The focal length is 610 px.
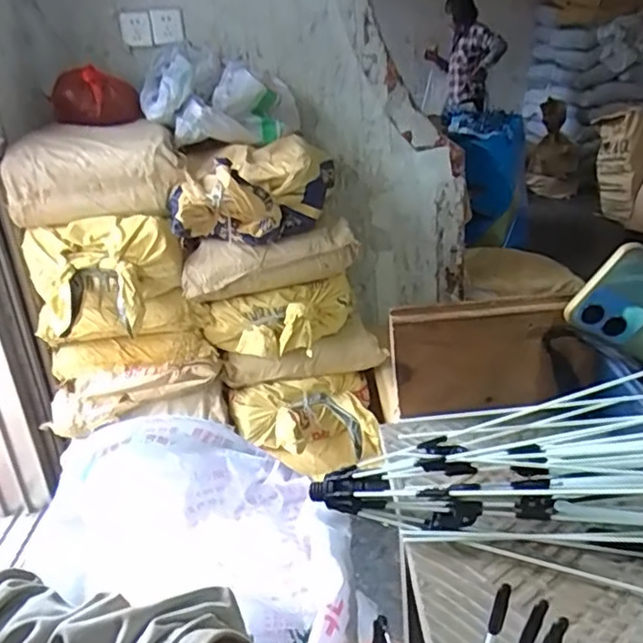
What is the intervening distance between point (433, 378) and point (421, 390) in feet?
0.05

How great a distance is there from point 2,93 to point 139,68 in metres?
0.45

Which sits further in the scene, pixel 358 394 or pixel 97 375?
pixel 358 394

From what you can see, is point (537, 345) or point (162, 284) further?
point (162, 284)

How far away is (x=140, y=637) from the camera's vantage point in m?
0.26

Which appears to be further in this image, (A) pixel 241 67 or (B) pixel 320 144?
(B) pixel 320 144

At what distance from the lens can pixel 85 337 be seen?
1.59 meters

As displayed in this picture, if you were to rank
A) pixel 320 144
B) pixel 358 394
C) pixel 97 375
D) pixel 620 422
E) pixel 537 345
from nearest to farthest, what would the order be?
pixel 620 422 → pixel 537 345 → pixel 97 375 → pixel 358 394 → pixel 320 144

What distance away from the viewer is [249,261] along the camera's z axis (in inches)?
59.52

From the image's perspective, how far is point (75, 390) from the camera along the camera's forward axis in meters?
1.58

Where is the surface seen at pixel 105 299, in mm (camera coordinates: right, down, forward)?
(-534, -55, 1505)

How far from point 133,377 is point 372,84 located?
1208 millimetres

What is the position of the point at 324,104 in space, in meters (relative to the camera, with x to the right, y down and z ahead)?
(0.011, -0.716, 2.011)

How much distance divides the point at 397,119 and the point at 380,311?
66.8 centimetres

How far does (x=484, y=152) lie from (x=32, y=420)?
2029mm

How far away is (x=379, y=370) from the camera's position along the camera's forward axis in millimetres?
1725

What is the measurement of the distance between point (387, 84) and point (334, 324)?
2.831 ft

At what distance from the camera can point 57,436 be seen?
5.474 ft

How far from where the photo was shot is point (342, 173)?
2090 millimetres

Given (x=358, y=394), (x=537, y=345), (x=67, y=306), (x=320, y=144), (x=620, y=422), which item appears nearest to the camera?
(x=620, y=422)

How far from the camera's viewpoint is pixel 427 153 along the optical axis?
206.4cm

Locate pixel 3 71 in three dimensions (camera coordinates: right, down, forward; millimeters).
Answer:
(-836, -657, 1596)

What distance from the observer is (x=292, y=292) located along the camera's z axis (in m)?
1.63
